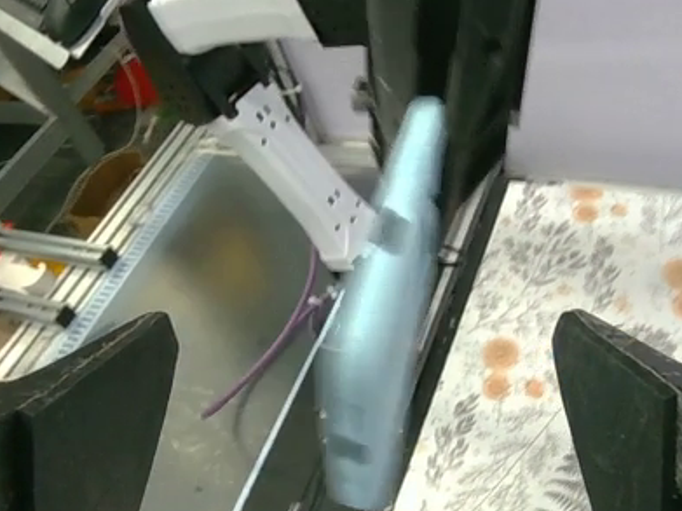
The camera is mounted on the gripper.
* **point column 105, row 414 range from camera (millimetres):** 115
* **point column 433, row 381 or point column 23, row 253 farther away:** point column 23, row 253
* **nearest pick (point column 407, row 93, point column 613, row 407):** point column 613, row 407
